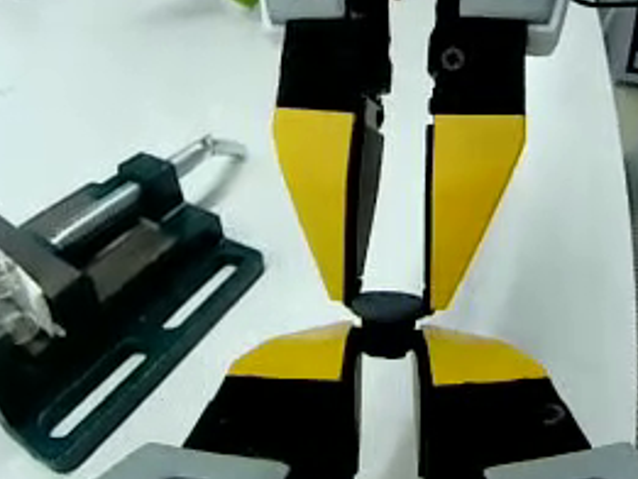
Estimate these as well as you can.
Of the point at (x=431, y=260) and the point at (x=77, y=404), the one farther from the camera is the point at (x=77, y=404).
distance from the point at (x=211, y=101) to the small black rubber stopper @ (x=387, y=311) is roughly 36.7 centimeters
From the point at (x=47, y=98) to the dark bench vise @ (x=101, y=284) it is 32.2 centimeters.
